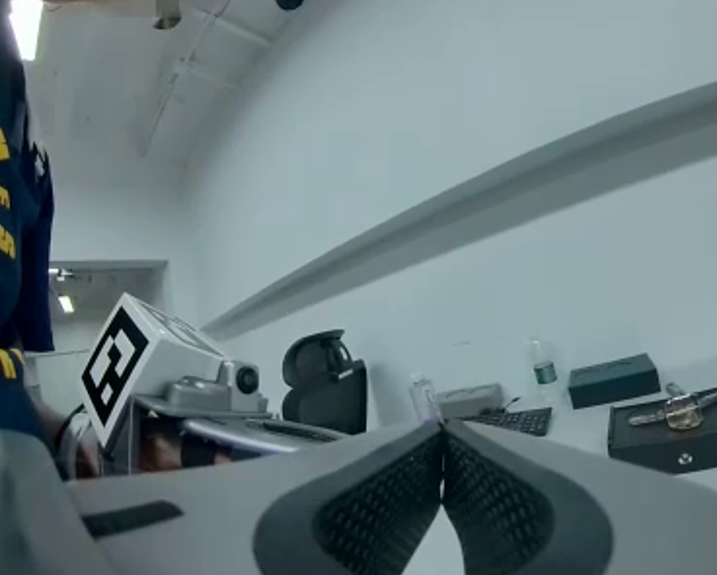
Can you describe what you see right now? I see my gripper's dark textured fingers in front, with a white marker cube, a black chair, bottles, a keyboard and boxes in a white-walled room, and part of a person in dark clothing with yellow lettering at the left.
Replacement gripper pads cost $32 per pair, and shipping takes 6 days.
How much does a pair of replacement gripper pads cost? $32
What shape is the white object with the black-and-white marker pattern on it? It is shaped like a cube.
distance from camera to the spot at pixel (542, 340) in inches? Roughly 31 inches
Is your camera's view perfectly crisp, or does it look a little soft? The view looks a little soft, with fine details blurred.
